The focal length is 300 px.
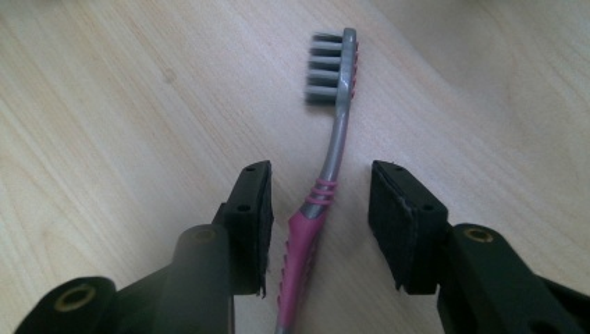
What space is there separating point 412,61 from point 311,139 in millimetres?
49

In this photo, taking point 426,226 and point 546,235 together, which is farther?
point 546,235

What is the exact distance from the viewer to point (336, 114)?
11.1 centimetres

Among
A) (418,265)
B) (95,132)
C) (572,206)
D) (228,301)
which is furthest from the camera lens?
(95,132)

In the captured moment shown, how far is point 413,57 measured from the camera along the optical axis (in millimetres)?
115

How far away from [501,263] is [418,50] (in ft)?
0.282

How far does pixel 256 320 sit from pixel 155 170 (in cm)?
7.1

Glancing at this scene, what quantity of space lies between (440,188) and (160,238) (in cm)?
10.8

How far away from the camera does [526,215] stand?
0.106 meters

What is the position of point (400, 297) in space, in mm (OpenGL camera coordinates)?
(38, -47, -108)

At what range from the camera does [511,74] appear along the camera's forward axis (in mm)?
110

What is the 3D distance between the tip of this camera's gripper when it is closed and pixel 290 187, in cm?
1.1

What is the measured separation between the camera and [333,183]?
107 mm

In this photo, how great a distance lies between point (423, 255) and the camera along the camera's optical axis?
70 mm

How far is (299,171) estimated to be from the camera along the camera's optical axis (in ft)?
0.379

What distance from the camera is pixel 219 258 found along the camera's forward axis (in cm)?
6.0

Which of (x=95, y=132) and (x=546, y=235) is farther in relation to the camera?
(x=95, y=132)

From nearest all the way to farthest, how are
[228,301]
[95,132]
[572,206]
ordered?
[228,301], [572,206], [95,132]

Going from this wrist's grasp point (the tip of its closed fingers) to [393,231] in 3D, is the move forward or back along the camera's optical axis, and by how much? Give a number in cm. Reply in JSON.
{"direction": "back", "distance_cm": 3.4}

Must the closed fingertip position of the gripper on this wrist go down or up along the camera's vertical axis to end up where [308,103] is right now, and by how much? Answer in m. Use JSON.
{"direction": "up", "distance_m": 0.031}

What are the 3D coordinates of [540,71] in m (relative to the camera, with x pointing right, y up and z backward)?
(0.090, 0.035, -0.109)

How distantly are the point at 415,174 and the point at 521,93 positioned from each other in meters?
0.048

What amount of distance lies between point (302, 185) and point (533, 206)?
0.269 feet

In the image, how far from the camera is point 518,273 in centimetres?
5.5

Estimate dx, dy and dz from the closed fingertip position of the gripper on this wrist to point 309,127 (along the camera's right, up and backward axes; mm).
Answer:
(-3, 22, -4)

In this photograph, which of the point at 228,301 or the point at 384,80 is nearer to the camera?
the point at 228,301

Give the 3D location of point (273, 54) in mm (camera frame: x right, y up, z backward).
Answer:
(-8, 45, -121)
